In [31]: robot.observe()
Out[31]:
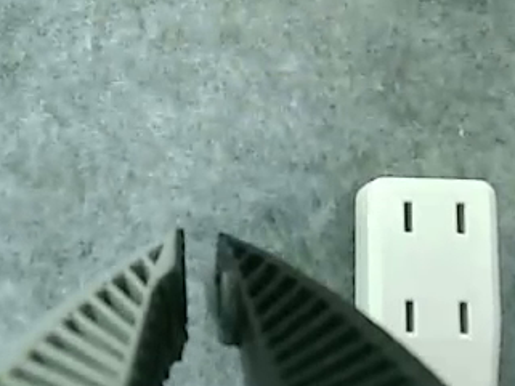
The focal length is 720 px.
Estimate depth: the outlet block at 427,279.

The depth is 0.166 m.

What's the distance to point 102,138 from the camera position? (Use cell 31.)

Roughly 0.189 m from the viewpoint.

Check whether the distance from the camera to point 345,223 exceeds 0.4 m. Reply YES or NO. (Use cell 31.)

NO

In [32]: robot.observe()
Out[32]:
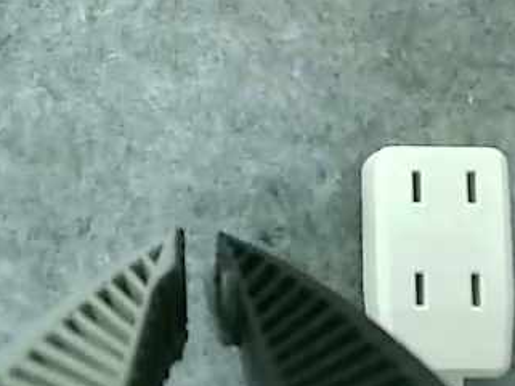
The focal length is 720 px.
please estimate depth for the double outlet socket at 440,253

Roughly 0.159 m.

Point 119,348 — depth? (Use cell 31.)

Somewhere near 0.098 m.

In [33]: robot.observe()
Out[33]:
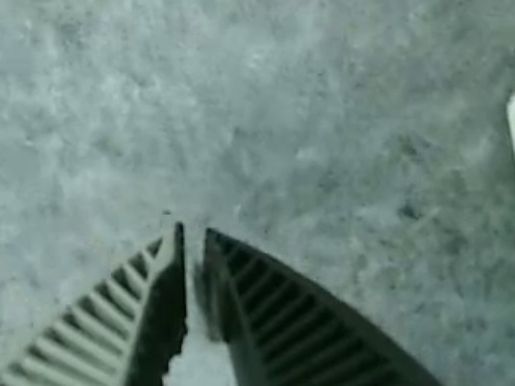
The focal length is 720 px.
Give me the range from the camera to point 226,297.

0.110 m.

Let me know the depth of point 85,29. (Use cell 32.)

The depth is 0.186 m.

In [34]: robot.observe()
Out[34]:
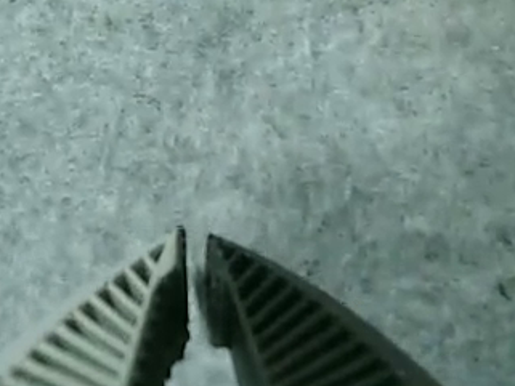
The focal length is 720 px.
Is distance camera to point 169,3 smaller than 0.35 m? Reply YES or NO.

YES

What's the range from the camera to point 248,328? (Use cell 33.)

0.099 m or so.

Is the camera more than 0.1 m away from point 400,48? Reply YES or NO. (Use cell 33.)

YES

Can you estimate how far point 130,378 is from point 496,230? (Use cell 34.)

I'd say 0.112 m.

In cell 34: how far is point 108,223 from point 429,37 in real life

My estimate is 0.094 m.

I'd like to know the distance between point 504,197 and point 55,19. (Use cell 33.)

That's roughly 0.105 m.

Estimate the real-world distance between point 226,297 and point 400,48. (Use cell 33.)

The distance is about 0.073 m.

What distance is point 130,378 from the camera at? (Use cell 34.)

It's roughly 0.089 m from the lens.

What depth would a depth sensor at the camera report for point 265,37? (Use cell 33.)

The camera is 0.157 m from point 265,37.

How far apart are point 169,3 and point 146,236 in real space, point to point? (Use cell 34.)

The distance is about 0.062 m.

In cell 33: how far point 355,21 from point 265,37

Around 0.020 m, point to point.

